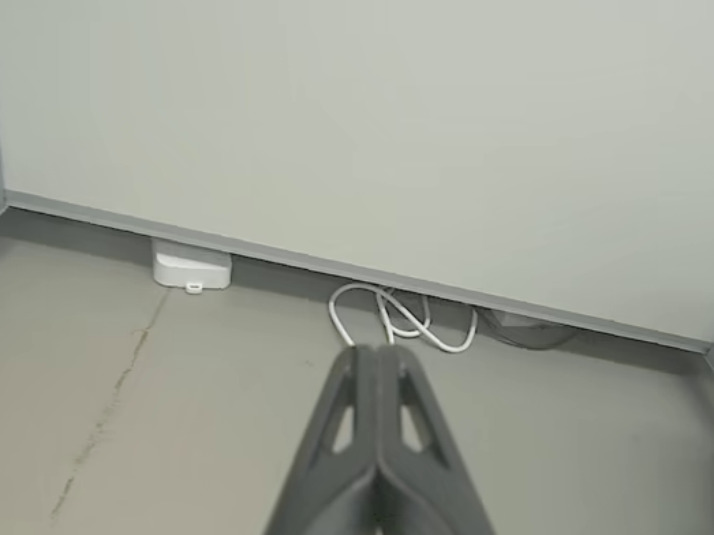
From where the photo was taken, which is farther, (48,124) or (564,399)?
(564,399)

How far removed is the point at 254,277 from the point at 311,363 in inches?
6.41

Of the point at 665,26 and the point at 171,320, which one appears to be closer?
the point at 665,26

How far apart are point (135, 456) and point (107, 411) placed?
0.200 feet

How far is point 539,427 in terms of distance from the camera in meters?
0.76

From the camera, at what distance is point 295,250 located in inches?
31.32

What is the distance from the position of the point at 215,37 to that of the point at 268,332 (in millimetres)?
322

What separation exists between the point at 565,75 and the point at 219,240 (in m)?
0.42

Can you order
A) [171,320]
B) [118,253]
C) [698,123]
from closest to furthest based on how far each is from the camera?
1. [698,123]
2. [171,320]
3. [118,253]

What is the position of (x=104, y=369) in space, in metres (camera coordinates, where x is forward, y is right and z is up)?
(0.681, -0.254, -0.104)

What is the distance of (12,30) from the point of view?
26.24 inches

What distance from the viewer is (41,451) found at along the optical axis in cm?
58.9

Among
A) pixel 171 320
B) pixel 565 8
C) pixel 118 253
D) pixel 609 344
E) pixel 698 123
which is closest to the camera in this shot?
pixel 565 8

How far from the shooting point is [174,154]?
0.73 metres

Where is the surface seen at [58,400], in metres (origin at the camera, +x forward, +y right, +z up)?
(0.637, -0.282, -0.127)

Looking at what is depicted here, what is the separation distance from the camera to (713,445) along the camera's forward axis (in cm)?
80.3

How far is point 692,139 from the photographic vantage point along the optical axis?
2.290ft

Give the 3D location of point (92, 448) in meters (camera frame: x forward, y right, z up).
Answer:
(0.602, -0.238, -0.164)

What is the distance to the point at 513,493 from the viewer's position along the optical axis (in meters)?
0.67

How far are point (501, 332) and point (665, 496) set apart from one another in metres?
0.29

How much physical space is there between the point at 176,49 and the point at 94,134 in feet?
0.44

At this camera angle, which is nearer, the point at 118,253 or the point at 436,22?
the point at 436,22

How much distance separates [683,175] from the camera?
0.72m
